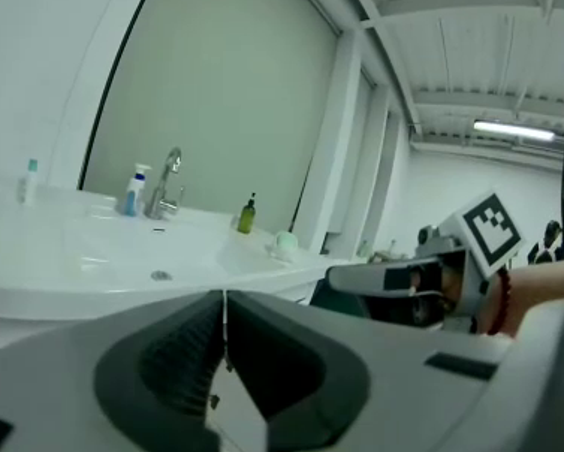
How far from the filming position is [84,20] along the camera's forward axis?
12.51 inches

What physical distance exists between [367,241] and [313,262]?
2.795 metres

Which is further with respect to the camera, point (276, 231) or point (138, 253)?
point (276, 231)

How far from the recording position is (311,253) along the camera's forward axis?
3.042 feet

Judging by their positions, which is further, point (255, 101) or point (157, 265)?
point (255, 101)

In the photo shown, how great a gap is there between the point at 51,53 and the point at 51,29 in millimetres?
78

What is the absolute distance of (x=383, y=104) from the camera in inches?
96.35

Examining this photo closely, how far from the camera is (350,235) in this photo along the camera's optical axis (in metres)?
2.703

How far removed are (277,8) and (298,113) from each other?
73.8 centimetres

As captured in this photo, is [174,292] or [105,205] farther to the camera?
[105,205]

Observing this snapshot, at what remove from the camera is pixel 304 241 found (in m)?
1.885

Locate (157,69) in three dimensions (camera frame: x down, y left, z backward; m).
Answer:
(-0.648, 0.497, -0.693)

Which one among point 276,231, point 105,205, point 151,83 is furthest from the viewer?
point 276,231

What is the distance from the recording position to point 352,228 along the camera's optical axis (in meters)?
2.690

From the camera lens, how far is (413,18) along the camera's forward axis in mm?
1377

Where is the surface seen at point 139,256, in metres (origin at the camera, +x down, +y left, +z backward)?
(0.110, 0.426, -0.608)

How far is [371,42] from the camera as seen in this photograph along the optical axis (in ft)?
6.022

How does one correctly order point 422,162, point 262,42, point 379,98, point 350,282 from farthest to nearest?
1. point 422,162
2. point 379,98
3. point 262,42
4. point 350,282

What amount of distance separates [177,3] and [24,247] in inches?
43.86

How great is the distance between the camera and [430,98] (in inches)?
106.62

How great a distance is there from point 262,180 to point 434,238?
4.155 feet

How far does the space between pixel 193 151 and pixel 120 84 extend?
17.90 inches

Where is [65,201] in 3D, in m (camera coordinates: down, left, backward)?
(-0.043, 0.609, -0.455)
